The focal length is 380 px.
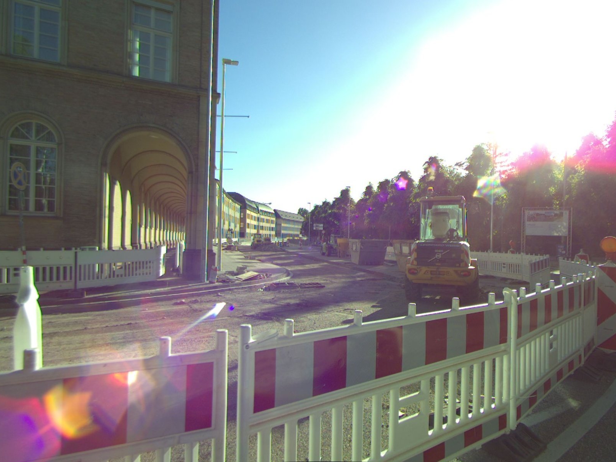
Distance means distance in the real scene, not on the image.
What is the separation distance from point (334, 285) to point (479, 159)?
2797cm

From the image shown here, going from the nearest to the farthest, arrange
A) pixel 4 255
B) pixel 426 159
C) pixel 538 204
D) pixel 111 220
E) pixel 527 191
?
pixel 4 255, pixel 111 220, pixel 538 204, pixel 527 191, pixel 426 159

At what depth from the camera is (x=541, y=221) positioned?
76.9 feet

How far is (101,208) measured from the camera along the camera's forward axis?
11829 millimetres

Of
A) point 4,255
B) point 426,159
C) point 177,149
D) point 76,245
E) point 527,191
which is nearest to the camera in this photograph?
point 4,255

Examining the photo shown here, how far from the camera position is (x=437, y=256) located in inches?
357

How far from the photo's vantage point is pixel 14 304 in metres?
8.44

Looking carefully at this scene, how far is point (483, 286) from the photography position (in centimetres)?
1173

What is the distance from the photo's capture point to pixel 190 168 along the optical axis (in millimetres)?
12696

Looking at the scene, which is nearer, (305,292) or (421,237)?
(421,237)

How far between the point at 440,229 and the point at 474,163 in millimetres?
29669

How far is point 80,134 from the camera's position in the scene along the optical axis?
1153 cm

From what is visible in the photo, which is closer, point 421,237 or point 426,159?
point 421,237

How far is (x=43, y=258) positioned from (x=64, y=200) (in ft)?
8.59

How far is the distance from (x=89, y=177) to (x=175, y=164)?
699 cm

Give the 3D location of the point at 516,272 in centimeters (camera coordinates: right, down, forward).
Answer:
(781, 147, 1374)

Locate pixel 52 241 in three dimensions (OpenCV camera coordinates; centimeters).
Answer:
(-731, 31, 1132)

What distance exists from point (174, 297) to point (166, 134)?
5347mm

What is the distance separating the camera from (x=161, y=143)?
50.4 ft

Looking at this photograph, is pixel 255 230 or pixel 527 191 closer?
pixel 527 191

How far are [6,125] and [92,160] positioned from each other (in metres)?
2.23

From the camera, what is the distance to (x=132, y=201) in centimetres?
2067

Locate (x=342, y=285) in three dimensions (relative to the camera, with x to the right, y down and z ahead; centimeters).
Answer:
(119, 180, 1295)
